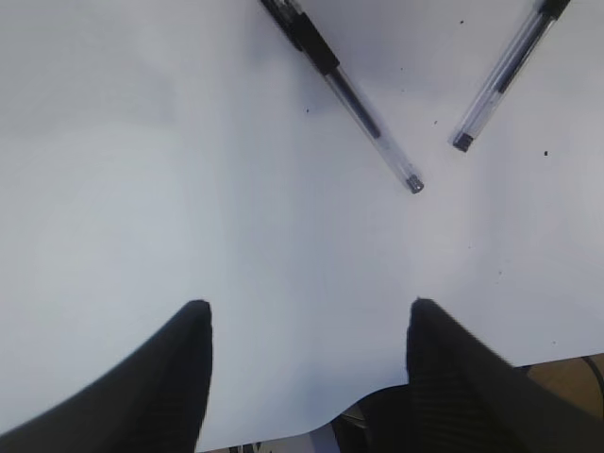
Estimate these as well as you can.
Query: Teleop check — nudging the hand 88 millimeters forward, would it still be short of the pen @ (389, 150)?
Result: yes
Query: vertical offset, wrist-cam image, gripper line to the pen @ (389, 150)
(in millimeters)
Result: 12 millimeters up
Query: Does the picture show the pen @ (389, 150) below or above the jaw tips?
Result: above
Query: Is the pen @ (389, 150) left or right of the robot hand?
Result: right
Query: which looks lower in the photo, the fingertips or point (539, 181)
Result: the fingertips
